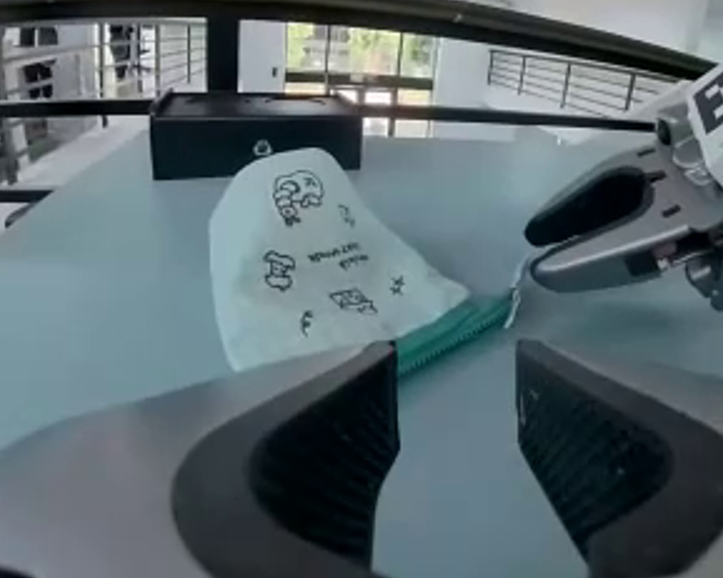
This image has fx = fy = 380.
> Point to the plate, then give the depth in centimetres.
no plate visible
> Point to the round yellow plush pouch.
not visible
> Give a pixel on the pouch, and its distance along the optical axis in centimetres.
(306, 261), 24.3 cm
